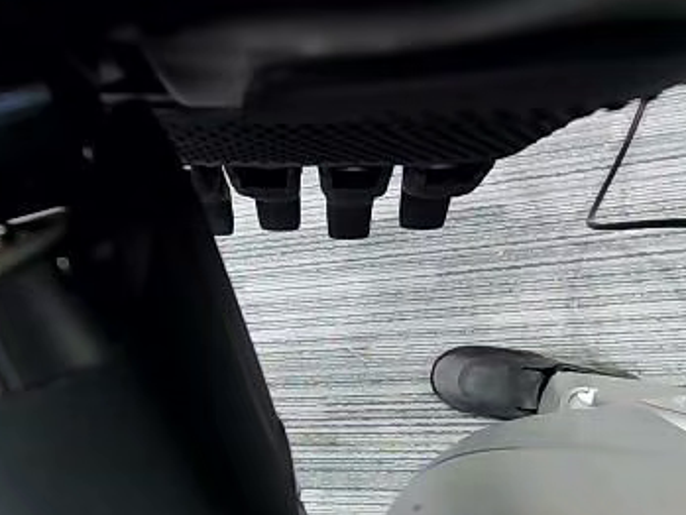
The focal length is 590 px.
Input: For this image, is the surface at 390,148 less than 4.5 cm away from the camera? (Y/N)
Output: N
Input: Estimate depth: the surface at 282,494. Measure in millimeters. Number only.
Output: 77
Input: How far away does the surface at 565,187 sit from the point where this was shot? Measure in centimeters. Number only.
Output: 62.7
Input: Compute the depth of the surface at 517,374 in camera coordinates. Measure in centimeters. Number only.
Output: 56.3
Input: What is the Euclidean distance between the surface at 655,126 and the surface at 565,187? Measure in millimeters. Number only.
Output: 97
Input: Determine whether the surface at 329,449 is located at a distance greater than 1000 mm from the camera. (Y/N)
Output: N
